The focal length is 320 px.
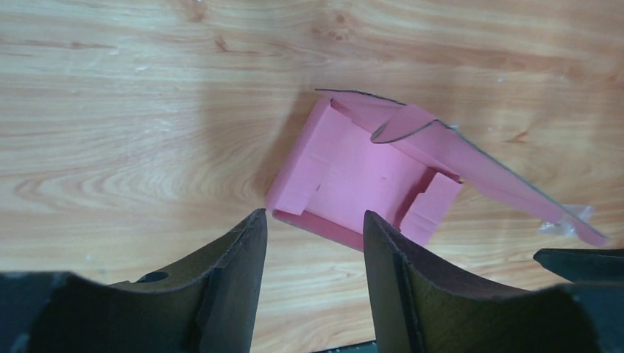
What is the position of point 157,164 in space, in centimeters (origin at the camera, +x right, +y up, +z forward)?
(-10.3, 1.0, 20.2)

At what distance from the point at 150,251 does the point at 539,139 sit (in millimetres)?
340

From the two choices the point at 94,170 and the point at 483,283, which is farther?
the point at 94,170

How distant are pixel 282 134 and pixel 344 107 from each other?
0.046m

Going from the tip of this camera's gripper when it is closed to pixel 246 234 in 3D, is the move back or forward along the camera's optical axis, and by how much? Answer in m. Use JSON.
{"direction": "back", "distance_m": 0.039}

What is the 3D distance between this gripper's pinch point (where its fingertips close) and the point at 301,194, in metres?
0.063

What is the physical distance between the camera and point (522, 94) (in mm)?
270

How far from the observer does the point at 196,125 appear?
202mm

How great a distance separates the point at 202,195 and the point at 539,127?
0.295 meters

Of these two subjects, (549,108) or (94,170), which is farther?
(549,108)

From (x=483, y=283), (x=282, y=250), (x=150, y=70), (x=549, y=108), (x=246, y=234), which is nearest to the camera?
(x=483, y=283)

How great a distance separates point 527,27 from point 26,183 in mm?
365

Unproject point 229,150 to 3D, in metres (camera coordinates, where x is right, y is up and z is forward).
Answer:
(-0.059, 0.019, 0.213)

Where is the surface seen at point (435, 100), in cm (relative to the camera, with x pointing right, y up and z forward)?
(9.1, 6.2, 24.7)

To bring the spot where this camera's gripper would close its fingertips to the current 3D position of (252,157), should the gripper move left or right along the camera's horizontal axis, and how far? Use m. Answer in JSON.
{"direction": "left", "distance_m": 0.044}

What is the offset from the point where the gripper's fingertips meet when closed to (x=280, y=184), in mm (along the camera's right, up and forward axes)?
(-23, 14, 65)

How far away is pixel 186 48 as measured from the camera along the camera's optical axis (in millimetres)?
187

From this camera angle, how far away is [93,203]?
0.651 feet

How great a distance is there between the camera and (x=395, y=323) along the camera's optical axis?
0.298 ft

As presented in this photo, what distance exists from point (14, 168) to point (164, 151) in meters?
0.080

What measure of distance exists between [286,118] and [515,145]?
211 mm

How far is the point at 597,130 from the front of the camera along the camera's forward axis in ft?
1.019

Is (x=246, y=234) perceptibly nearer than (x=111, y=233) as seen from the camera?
Yes

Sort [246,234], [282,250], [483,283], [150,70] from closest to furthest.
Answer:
[483,283] < [246,234] < [150,70] < [282,250]

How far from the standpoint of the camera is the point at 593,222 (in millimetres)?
356

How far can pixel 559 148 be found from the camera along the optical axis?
0.304 meters

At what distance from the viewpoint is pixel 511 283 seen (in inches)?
13.67
